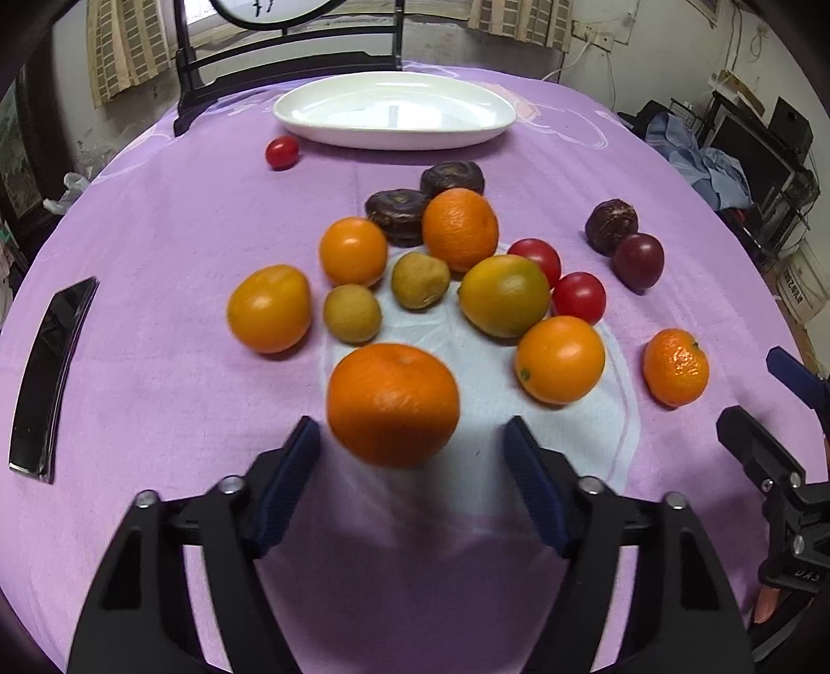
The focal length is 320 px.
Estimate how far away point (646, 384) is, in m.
0.140
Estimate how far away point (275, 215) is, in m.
0.189
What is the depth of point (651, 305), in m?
0.171
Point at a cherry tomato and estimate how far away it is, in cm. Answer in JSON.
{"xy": [281, 152], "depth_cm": 21.3}
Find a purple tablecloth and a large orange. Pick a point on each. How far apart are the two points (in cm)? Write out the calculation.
Purple tablecloth: at (156, 363), depth ~ 12.9 cm
Large orange: at (395, 405), depth ~ 9.2 cm
Gap in the image plane ~ 12.9 cm
Depth gap = 12.9 - 9.2 = 3.7 cm
Total distance = sqrt(gap in the image plane**2 + depth gap**2) = sqrt(12.9**2 + 3.7**2) = 13.4 cm
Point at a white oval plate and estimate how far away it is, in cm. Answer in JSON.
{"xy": [395, 112], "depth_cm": 29.1}
